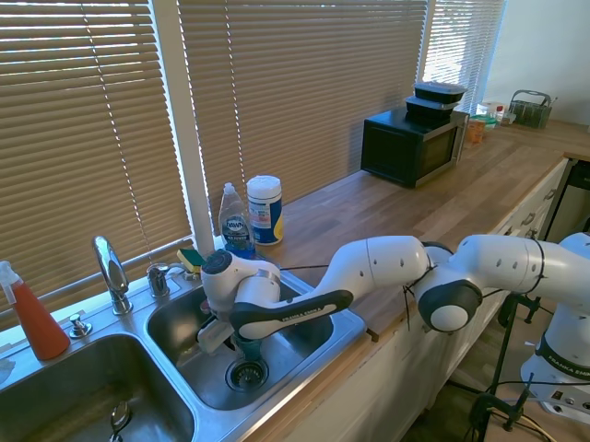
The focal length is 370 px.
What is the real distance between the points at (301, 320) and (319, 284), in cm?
8.4
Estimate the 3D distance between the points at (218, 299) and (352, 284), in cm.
30.7
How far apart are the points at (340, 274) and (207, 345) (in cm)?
39.9
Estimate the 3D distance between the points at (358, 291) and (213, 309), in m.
0.346
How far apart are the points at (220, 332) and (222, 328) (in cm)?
1.4
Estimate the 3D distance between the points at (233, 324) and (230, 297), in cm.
9.3
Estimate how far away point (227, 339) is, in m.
0.979
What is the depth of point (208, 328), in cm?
88.1
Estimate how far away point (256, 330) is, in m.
0.752
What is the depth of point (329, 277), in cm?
74.3
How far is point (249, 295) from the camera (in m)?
0.773
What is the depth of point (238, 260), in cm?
81.3
